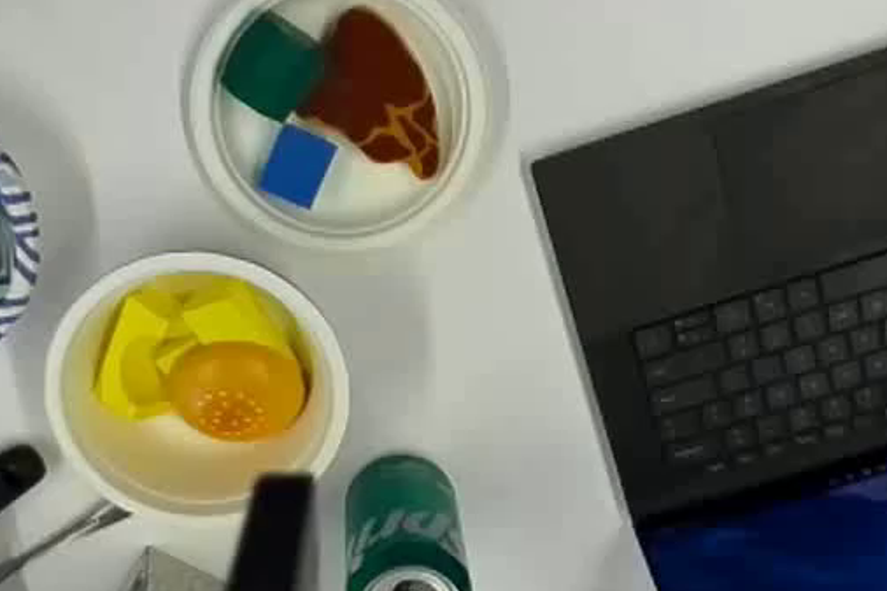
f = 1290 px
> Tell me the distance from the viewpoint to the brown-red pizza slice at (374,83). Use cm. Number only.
66.6
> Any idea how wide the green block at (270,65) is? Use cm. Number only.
4.5
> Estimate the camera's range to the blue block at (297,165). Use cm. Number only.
66.9
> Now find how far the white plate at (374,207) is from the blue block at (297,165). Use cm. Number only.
5.2
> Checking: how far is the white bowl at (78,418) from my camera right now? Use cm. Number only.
66.4
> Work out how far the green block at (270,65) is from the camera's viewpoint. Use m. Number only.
0.642
